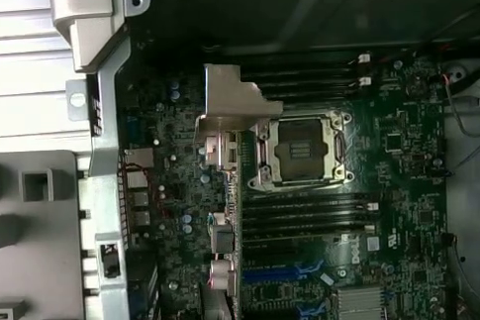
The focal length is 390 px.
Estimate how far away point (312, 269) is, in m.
0.373
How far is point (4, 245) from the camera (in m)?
0.364
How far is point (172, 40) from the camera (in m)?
0.314
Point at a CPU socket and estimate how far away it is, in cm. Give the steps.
Location: (301, 149)
Edge pixels: (256, 154), (345, 148)
Size in pixels = sqrt((345 - 256)^2 + (154 - 148)^2) = 89 px
True size: about 8.5 cm
Depth = focal length * true size / size in pixels = 390 * 8.5 / 89 = 37.2 cm
